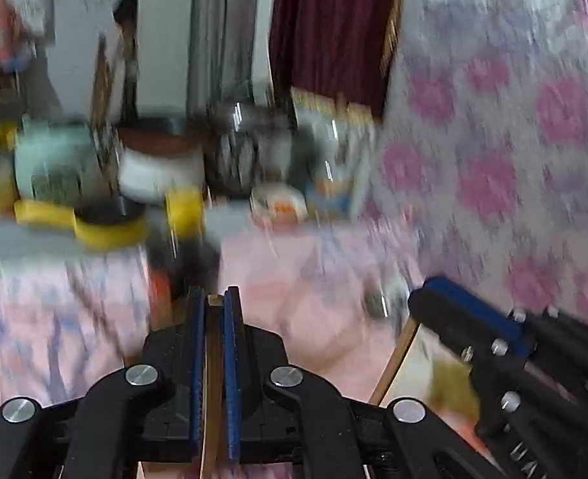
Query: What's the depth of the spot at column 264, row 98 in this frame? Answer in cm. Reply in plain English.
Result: Along the camera's viewing axis, the spot at column 264, row 98 is 103.7 centimeters out.
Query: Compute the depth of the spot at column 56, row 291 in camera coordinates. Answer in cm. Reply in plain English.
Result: The distance from the camera to the spot at column 56, row 291 comes out to 54.4 centimeters.
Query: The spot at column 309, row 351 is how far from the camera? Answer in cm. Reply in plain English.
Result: The range from the camera to the spot at column 309, row 351 is 56.6 centimeters.
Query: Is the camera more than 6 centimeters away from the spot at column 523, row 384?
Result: yes
